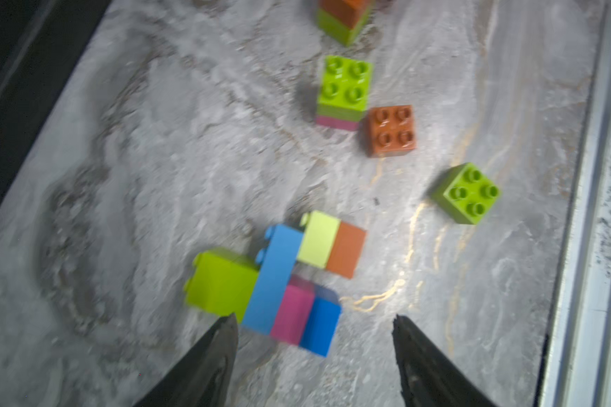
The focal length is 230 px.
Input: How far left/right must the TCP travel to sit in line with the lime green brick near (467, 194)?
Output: It comes to 0.110 m to the right.
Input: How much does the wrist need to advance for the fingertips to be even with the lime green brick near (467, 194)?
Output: That'd be 0.089 m.
